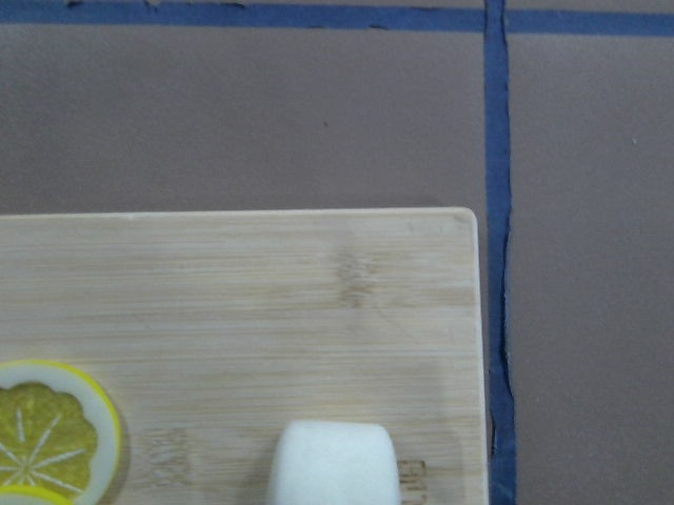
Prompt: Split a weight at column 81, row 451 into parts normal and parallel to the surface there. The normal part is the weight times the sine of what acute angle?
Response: 87 degrees.

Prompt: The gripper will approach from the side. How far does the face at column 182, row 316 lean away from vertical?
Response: 90 degrees.

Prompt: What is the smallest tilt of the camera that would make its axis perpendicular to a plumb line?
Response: 85 degrees.

